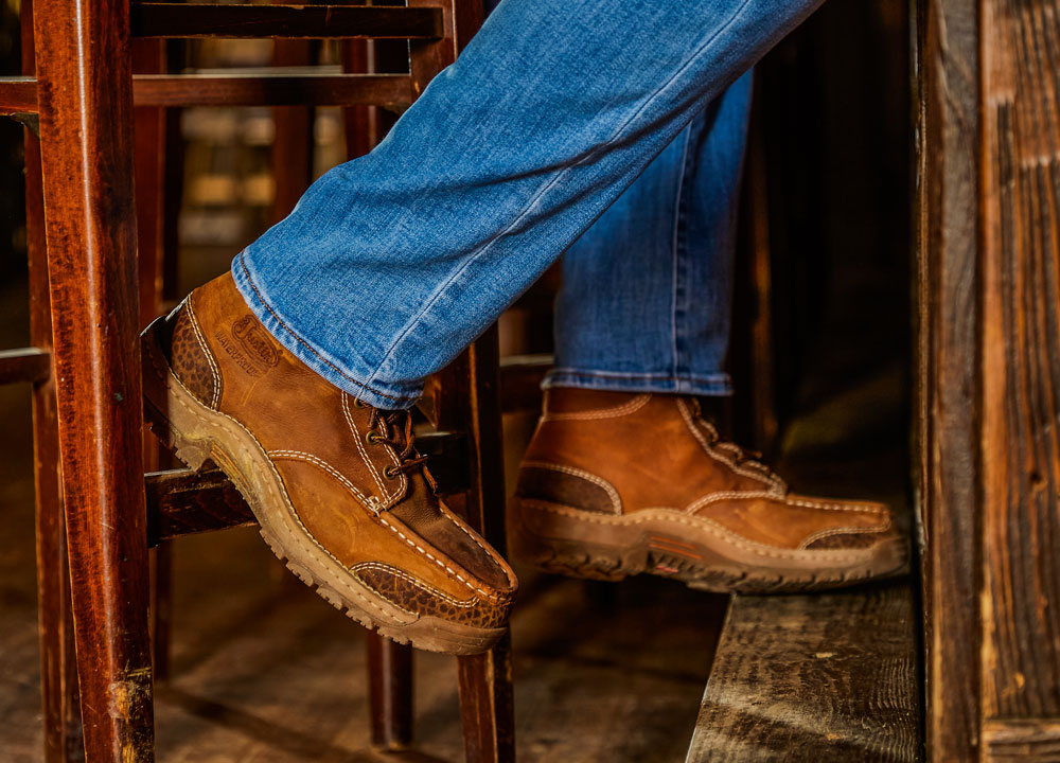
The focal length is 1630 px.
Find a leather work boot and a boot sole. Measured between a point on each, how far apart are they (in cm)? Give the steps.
Leather work boot: pixel (681, 502), depth ≈ 126.6 cm
Boot sole: pixel (683, 553), depth ≈ 126.9 cm
Offset across the image ≈ 4.0 cm
Depth offset = 126.9 - 126.6 = 0.3 cm
Total distance = sqrt(offset across the image^2 + depth offset^2) = sqrt(4.0^2 + 0.3^2) = 4.0 cm
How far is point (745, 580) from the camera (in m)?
1.280
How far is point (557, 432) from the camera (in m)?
1.294
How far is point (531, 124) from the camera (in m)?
0.991
